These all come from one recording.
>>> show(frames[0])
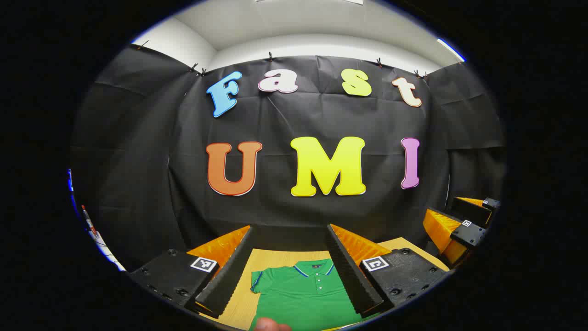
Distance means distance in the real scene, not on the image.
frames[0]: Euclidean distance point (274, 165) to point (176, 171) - 54.5 centimetres.
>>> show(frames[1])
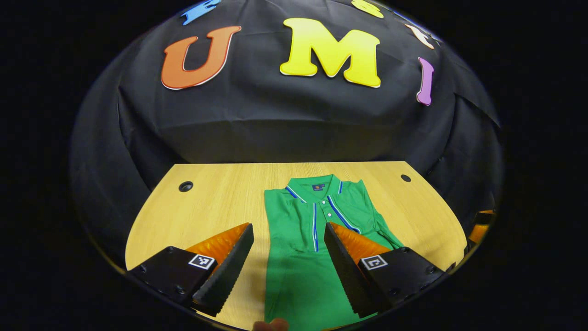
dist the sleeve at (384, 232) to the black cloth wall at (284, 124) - 43.2 centimetres.
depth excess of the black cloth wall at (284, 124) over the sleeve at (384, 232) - 17.3 centimetres.
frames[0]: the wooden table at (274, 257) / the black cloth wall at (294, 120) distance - 70.8 centimetres.
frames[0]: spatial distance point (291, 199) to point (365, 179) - 34.2 centimetres.
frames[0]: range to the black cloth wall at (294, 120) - 63.1 centimetres.
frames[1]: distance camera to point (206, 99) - 34.6 centimetres.
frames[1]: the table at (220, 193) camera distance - 36.8 centimetres.
